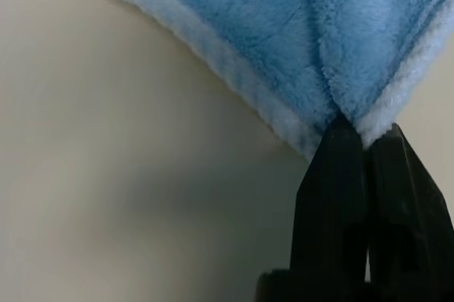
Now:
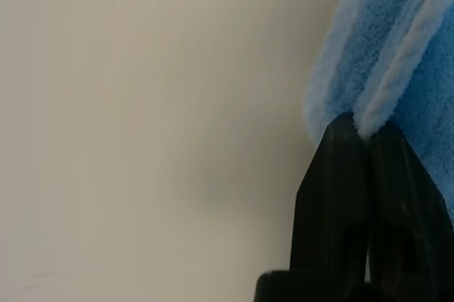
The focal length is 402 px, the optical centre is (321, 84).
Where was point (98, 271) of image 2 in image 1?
out of view
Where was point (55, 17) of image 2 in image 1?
out of view
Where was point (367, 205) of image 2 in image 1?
on the gripper
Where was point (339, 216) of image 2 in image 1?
on the gripper
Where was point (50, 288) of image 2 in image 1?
out of view
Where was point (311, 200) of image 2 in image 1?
on the gripper
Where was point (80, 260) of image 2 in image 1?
out of view
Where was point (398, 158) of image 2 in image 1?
on the gripper
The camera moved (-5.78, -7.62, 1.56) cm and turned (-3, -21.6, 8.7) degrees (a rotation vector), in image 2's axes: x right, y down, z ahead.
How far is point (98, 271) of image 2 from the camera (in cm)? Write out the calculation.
Match in image 1: out of view, so can't triangulate
Estimated depth ≈ 17.2 cm
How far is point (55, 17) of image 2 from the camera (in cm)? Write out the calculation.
Match in image 1: out of view, so can't triangulate
Estimated depth ≈ 18.2 cm
